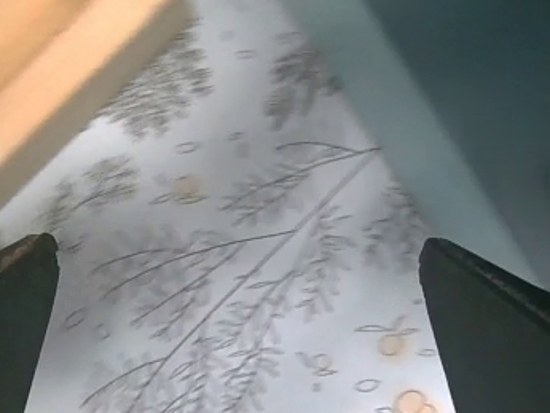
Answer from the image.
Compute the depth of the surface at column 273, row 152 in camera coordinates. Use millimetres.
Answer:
227 mm
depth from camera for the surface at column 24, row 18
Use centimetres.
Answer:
20.9 cm
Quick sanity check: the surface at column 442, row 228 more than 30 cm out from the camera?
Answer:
Nope
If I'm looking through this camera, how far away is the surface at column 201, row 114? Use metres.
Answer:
0.223 m
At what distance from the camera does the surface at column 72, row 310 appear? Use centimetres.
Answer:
22.8 cm
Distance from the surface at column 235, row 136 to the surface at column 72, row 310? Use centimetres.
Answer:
8.7 cm
